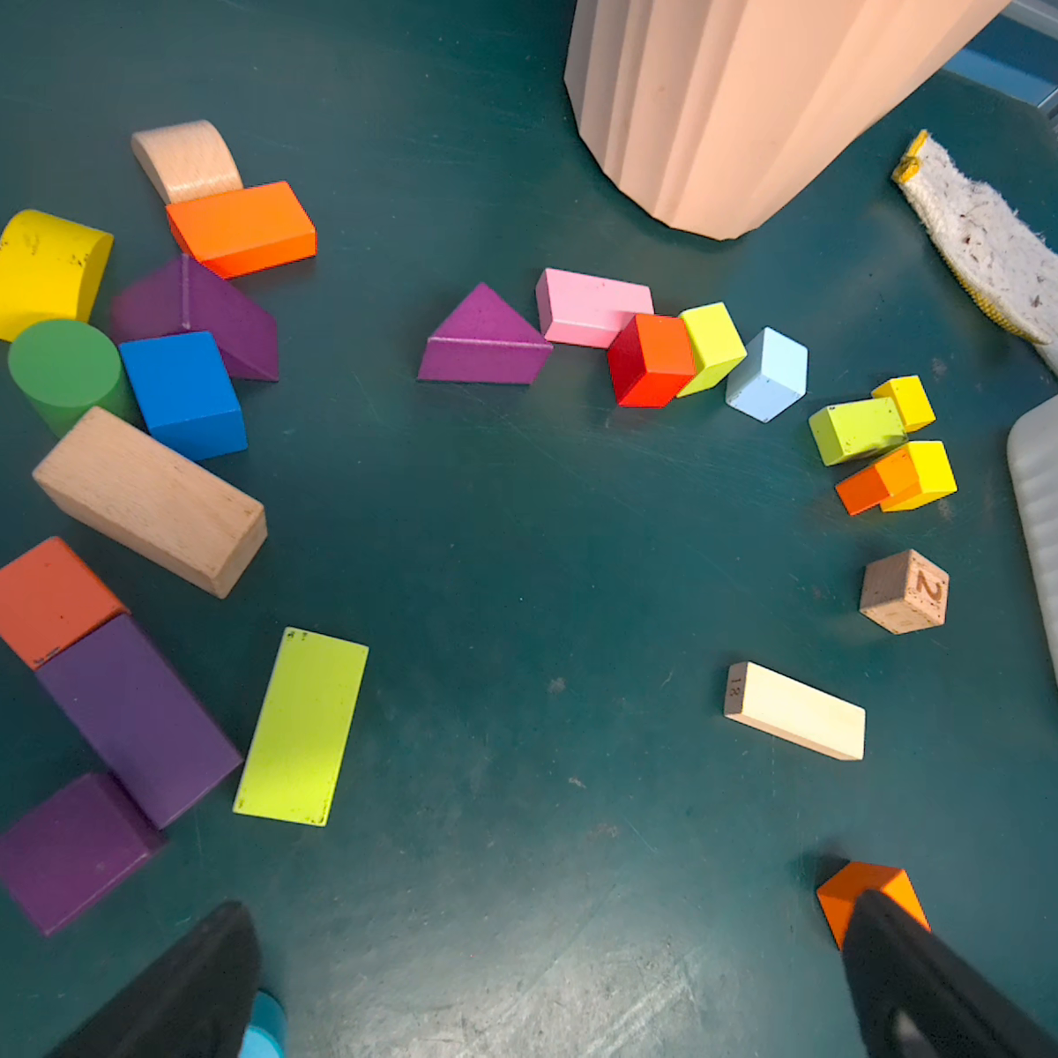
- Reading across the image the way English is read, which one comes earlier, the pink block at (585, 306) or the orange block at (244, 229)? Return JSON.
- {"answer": "the orange block"}
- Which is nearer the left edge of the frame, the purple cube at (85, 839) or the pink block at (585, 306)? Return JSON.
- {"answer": "the purple cube"}
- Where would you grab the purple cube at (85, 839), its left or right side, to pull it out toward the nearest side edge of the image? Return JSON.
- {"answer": "left"}
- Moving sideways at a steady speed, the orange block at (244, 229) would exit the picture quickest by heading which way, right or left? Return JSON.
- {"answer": "left"}
